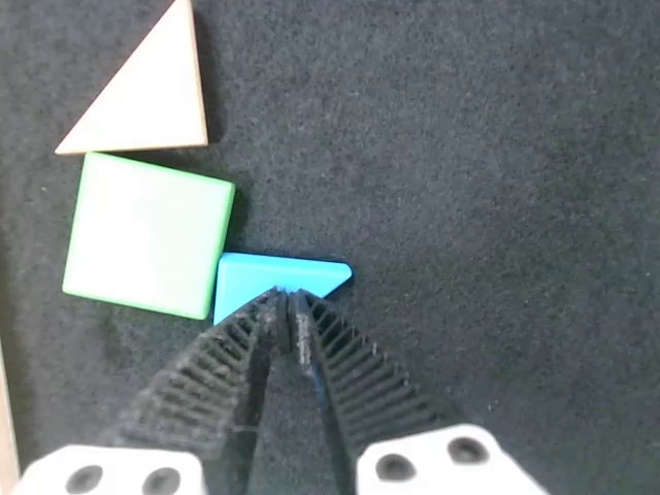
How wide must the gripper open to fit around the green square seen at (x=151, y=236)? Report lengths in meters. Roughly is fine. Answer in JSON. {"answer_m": 0.04}
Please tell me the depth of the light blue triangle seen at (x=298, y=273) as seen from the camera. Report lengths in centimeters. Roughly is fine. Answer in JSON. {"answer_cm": 13}
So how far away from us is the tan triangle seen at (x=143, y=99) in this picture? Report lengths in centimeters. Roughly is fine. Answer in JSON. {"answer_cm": 12}
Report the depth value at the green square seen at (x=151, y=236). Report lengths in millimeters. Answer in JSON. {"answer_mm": 118}
